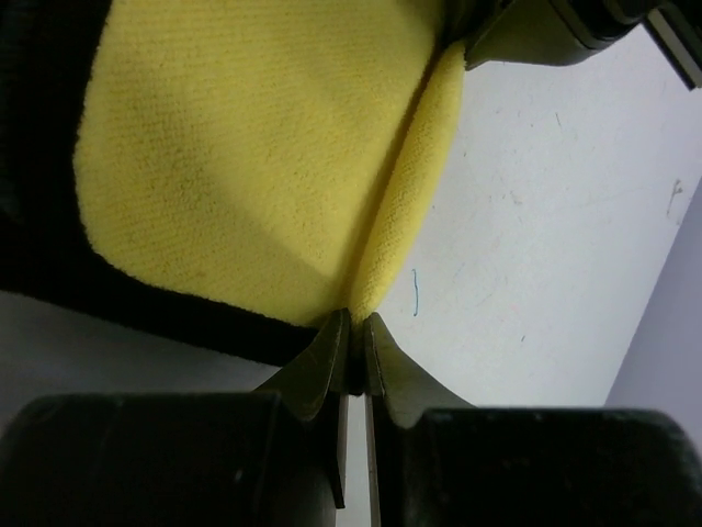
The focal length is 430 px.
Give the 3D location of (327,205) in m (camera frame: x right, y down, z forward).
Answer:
(-0.011, -0.022, 0.148)

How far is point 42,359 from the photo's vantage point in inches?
4.02

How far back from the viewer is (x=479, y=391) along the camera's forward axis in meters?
0.27

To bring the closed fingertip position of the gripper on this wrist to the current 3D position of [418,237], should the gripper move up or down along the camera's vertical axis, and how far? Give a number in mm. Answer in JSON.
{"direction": "up", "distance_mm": 32}

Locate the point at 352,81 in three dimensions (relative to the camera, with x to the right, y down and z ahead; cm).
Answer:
(-0.2, -6.2, 14.1)

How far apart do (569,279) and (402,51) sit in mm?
246

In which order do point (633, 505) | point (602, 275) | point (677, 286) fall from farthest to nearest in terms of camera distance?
point (677, 286) > point (602, 275) > point (633, 505)

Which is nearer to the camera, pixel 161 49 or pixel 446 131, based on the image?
pixel 161 49

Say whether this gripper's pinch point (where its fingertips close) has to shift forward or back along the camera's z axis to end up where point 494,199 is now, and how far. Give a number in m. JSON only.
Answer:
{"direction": "forward", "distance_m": 0.075}

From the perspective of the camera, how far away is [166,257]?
0.12m

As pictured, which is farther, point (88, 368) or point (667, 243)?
point (667, 243)

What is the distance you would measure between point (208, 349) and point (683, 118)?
0.52 meters

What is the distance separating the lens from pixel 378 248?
16.0 cm

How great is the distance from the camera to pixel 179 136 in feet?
0.36

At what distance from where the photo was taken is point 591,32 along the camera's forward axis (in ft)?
0.28

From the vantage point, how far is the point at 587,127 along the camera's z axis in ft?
0.93

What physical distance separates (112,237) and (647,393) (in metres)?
0.64

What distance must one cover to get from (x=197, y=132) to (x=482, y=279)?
6.69 inches

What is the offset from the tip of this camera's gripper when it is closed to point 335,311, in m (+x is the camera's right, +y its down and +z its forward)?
(-0.007, -0.004, 0.001)

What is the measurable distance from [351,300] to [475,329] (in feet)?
0.37

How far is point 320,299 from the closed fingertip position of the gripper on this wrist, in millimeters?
16

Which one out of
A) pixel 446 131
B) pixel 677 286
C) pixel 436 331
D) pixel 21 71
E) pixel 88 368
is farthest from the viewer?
pixel 677 286

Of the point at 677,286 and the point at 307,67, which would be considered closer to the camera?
the point at 307,67

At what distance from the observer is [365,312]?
0.16 meters

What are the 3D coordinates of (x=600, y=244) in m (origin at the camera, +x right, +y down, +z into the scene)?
(0.201, -0.022, 0.358)

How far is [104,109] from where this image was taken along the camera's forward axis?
0.10 metres

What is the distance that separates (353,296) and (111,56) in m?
0.10
